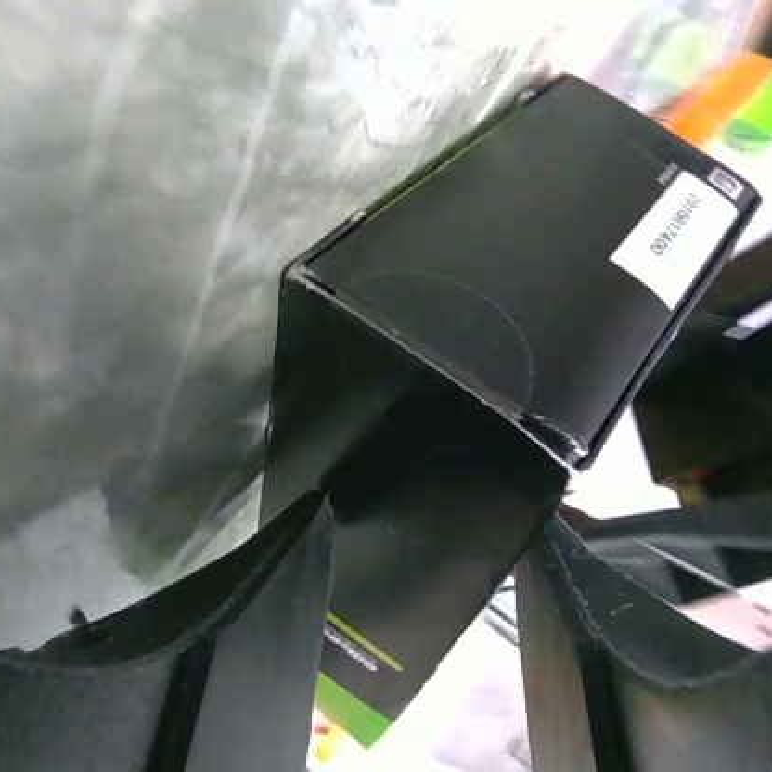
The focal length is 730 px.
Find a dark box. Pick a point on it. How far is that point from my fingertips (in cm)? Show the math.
Where the fingertips would meet: pixel (423, 506), depth ≈ 14.9 cm
Dark box: pixel (474, 331), depth ≈ 11.3 cm
Ahead = object depth - fingertip depth = 11.3 - 14.9 = -3.6 cm
Right of the fingertips ≈ 0.9 cm
Down from the fingertips ≈ -3.2 cm
Straight-line distance = √(ahead² + right² + down²) = √((-3.6)² + 0.9² + (-3.2)²) = 4.9 cm
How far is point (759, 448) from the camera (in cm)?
24.1
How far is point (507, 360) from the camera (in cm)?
11.2
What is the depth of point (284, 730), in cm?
10.3
